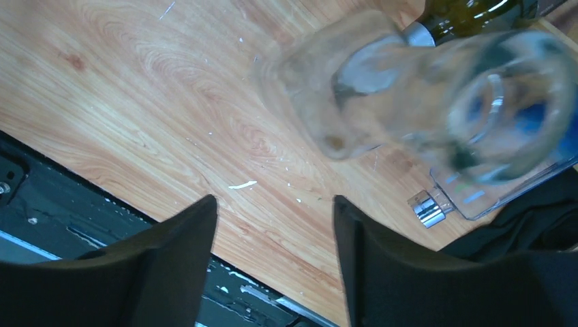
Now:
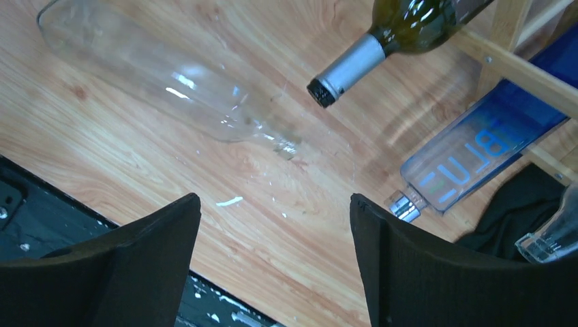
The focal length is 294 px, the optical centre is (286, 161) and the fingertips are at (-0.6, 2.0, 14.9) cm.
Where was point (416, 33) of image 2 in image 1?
[479, 26]
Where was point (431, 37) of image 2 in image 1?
[499, 30]
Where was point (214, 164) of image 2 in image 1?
[227, 147]
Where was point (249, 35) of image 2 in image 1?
[274, 2]
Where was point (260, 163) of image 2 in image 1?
[277, 148]
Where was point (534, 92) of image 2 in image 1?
out of view
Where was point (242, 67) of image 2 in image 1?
[263, 41]
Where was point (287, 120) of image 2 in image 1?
[314, 108]
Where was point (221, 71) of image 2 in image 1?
[239, 45]
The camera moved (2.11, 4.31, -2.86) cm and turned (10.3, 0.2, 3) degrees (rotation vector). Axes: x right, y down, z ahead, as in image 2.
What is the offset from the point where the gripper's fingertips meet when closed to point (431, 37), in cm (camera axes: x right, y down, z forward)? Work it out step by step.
Match in image 1: (499, 30)
Lens distortion: small
With the camera's turn undone = (499, 30) rotated by (-10.3, -0.2, -3) degrees = (479, 79)
Shift in x = 479 - 431 = 48 px
Pixels from centre = 479 - 286 = 193 px
Depth = (focal length * move right - pixels from centre * move ahead) / shift = (294 * 2.11 - 193 * (-2.86)) / 48 = (620.34 - (-551.98)) / 48 = 1172.32 / 48 = 24.4 cm
Right of the camera: about 12.2 cm
Down from the camera: about -10.5 cm
Offset = (right, down, depth) - fingertips = (12.2, -10.5, 24.4) - (-0.6, 2.0, 14.9) = (12.8, -12.5, 9.5) cm
If I closed now, would that point be between the fingertips? no
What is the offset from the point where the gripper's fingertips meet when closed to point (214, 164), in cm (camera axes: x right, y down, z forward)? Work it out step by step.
Match in image 1: (227, 147)
Lens distortion: small
With the camera's turn undone = (227, 147) rotated by (-10.3, -0.2, -3) degrees = (226, 203)
Shift in y = 203 - 164 = 39 px
Pixels from centre = 203 - 161 = 42 px
Depth = (focal length * move down - pixels from centre * move ahead) / shift = (294 * 4.31 - 42 * (-2.86)) / 39 = (1267.14 - (-120.12)) / 39 = 1387.26 / 39 = 35.6 cm
Right of the camera = (x - centre x) * depth / focal length = (214 - 286) * 35.6 / 294 = -8.7 cm
Down from the camera = (y - centre y) * depth / focal length = (164 - 161) * 35.6 / 294 = 0.4 cm
Offset = (right, down, depth) - fingertips = (-8.7, 0.4, 35.6) - (-0.6, 2.0, 14.9) = (-8.1, -1.6, 20.7) cm
If I closed now, would that point be between the fingertips? no
